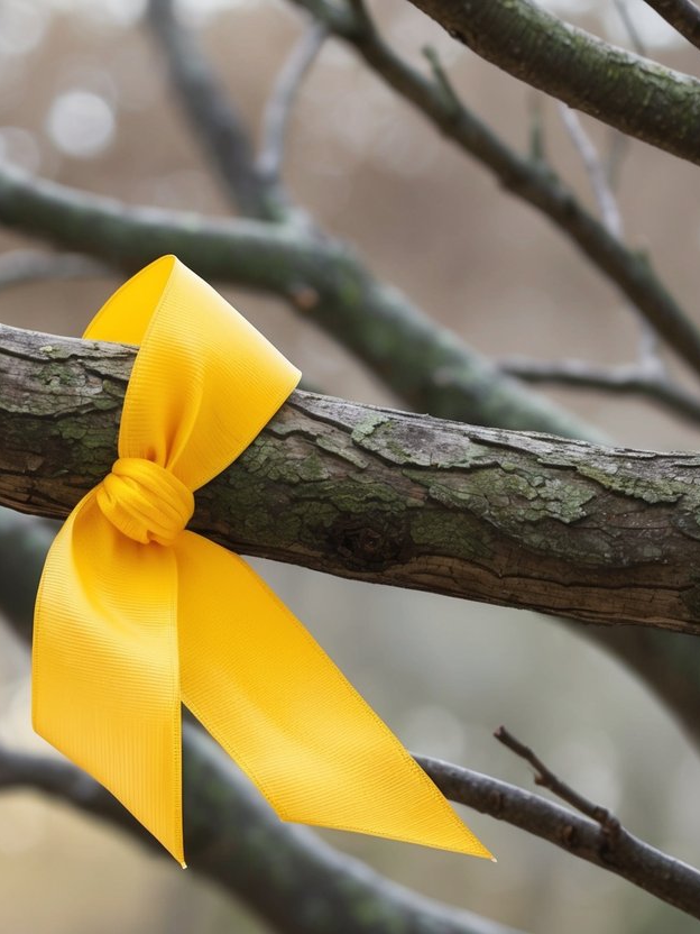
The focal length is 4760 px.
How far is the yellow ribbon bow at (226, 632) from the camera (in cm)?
130.9
